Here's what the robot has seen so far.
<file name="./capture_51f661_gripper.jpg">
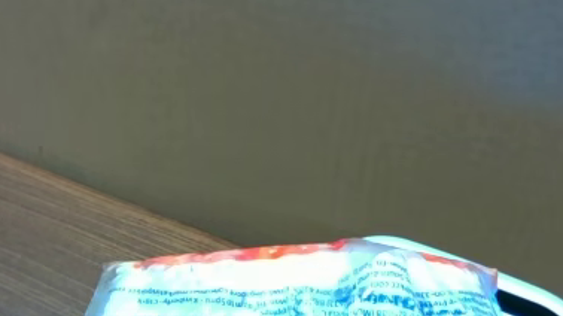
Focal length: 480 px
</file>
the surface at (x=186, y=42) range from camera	241mm
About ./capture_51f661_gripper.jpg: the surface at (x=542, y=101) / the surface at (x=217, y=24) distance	144mm
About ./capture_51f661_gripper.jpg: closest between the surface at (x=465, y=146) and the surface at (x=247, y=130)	the surface at (x=465, y=146)
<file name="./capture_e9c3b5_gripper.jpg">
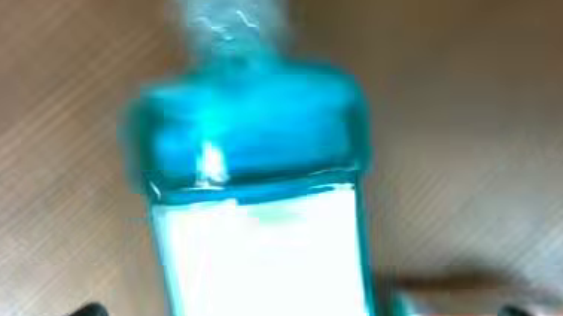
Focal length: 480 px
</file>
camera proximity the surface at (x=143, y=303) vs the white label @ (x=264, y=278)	the white label @ (x=264, y=278)
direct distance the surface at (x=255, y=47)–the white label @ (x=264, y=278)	86mm
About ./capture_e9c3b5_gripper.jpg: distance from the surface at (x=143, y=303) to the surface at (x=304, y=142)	93mm
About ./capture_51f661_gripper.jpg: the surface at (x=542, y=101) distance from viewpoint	175mm
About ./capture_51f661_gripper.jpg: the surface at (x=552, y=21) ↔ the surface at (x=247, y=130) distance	146mm
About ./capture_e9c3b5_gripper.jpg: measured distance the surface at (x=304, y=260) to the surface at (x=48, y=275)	98mm
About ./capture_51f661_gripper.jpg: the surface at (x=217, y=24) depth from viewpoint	227mm
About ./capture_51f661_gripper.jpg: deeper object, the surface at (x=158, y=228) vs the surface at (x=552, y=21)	the surface at (x=158, y=228)
